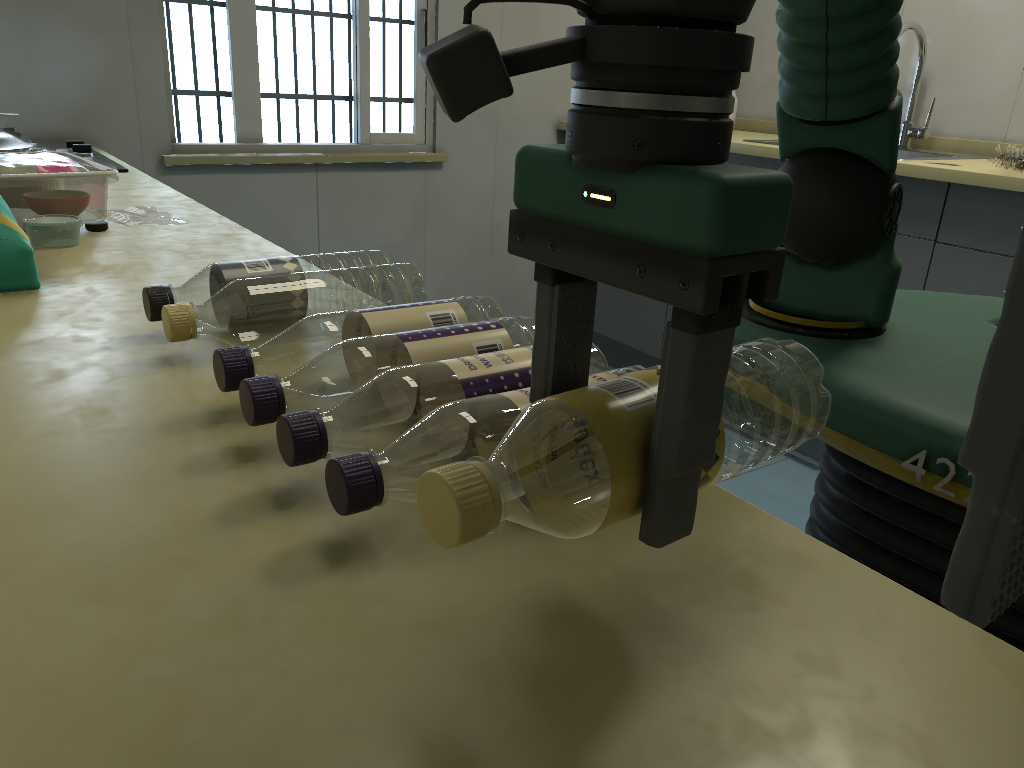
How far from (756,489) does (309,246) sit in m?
1.590

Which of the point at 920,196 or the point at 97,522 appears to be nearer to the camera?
the point at 97,522

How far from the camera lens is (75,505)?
0.448 m

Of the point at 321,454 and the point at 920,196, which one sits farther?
the point at 920,196

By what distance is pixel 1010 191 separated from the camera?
1.827 meters

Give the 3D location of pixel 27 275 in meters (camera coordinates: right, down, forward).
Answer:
(-0.504, -0.113, 0.833)

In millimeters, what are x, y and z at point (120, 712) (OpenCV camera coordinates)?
(-151, 127, 309)

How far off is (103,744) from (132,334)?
0.505 meters

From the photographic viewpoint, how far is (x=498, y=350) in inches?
23.09

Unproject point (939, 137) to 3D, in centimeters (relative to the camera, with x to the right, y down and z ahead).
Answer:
(132.4, -76.3, 248.1)

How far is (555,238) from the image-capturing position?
1.091 ft

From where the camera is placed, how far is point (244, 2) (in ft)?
7.627

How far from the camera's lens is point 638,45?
0.893ft

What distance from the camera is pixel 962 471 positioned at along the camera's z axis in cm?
52.8

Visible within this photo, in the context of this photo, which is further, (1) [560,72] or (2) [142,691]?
(1) [560,72]

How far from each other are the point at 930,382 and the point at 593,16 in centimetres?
44.2

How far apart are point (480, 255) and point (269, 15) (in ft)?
3.958

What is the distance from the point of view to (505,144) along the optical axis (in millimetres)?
2930

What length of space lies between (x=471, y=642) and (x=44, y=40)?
2.275 meters

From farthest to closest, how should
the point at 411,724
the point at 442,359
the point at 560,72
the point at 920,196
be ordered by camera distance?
the point at 560,72 → the point at 920,196 → the point at 442,359 → the point at 411,724

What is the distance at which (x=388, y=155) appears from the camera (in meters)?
2.643

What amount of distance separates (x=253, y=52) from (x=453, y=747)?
247.9 cm

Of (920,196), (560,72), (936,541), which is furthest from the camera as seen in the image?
(560,72)
